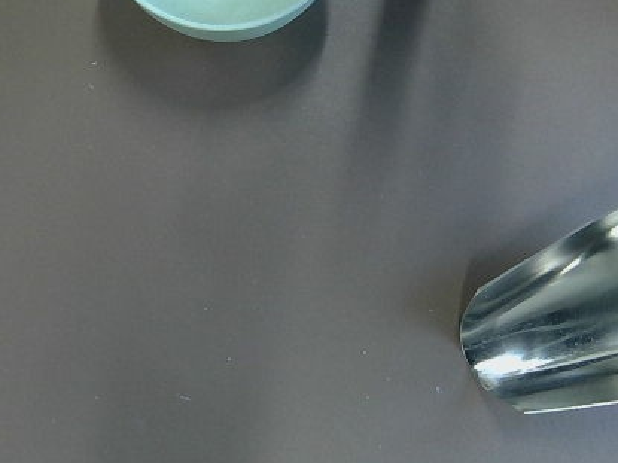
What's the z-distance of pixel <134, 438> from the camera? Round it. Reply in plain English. It's 15 in away.
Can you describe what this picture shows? A plain dark grey surface with small specks on it, a pale green rounded object partly visible at the top, and a shiny curved metal piece at the right.
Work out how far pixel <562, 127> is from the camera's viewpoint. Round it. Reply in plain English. 16 in.
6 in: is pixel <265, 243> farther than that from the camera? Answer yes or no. Yes.
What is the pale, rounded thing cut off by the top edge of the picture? It looks like a bowl
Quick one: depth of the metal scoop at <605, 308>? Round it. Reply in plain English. 14 in from the camera.
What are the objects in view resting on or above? A plain grey surface
